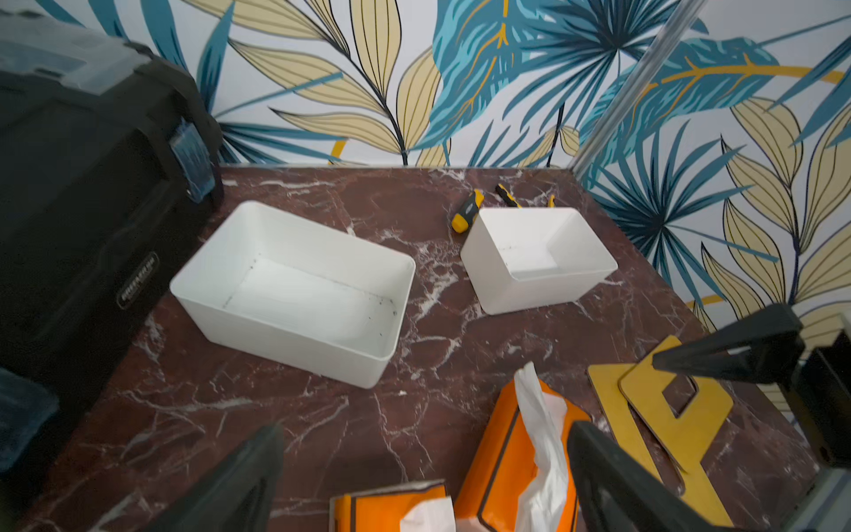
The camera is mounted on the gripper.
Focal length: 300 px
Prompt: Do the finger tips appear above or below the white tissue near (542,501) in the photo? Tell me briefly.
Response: The finger tips appear above the white tissue near (542,501) in the photo.

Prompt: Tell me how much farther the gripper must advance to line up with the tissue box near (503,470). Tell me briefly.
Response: About 0.10 m, forward only.

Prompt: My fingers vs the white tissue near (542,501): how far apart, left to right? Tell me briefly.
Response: Roughly 0.09 m right for the white tissue near (542,501).

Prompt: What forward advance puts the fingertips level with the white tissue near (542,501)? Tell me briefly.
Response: Around 0.07 m forward.

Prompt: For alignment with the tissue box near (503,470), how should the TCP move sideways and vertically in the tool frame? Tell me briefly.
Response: Approximately 0.07 m right and 0.19 m down.

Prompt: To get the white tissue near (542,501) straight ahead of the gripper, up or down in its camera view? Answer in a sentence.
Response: The answer is down.

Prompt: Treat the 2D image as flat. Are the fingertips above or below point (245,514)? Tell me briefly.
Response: In the 2D image, the fingertips are above point (245,514).

